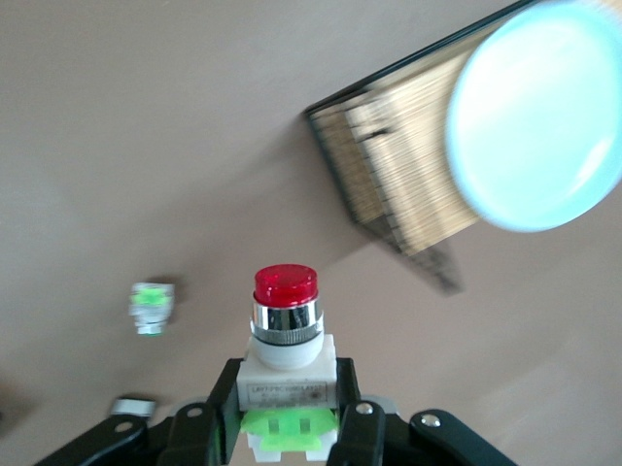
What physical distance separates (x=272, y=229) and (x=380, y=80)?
0.793ft

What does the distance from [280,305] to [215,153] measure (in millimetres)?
354

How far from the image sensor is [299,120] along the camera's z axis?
1.499ft

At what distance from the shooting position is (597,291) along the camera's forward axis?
0.609m

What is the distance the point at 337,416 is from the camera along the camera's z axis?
132 mm

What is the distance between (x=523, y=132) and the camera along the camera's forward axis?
332 mm

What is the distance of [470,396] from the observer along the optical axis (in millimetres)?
616

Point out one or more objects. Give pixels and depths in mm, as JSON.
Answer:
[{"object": "red cap", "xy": [286, 286], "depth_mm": 136}, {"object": "red button", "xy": [287, 321], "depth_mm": 136}]

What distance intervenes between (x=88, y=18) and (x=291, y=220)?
1.011 feet

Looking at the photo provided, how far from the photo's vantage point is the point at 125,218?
448 mm

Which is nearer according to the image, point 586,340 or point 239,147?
point 239,147

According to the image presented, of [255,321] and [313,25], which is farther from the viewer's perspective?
[313,25]

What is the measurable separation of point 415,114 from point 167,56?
0.934 ft

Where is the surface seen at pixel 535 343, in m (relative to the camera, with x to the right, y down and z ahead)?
(0.364, 0.174, 0.612)

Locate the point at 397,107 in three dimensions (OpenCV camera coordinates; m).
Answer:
(0.067, -0.105, 0.302)

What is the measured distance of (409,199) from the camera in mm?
330

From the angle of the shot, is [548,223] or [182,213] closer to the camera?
[548,223]

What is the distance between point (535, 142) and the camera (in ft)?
1.109
